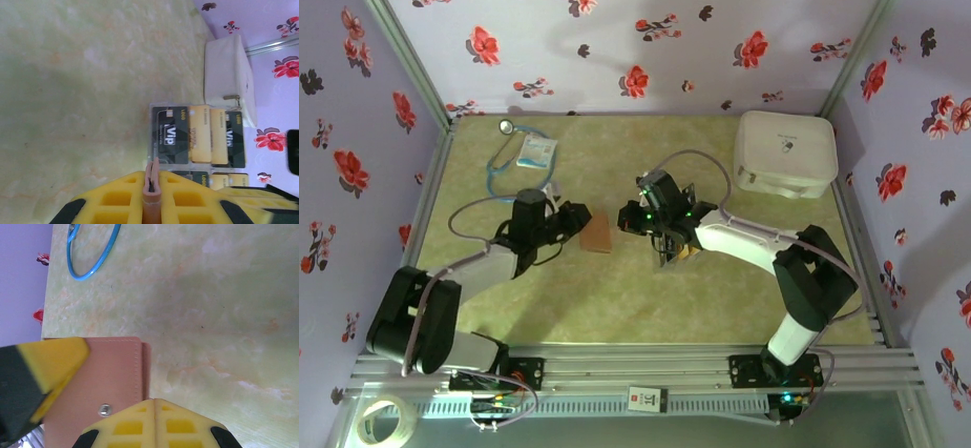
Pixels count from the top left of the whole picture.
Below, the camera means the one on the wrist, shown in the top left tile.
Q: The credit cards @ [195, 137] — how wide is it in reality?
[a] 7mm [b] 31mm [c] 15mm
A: [b] 31mm
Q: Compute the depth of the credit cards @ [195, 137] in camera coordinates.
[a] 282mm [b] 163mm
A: [a] 282mm
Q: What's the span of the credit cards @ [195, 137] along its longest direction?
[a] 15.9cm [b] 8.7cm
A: [b] 8.7cm
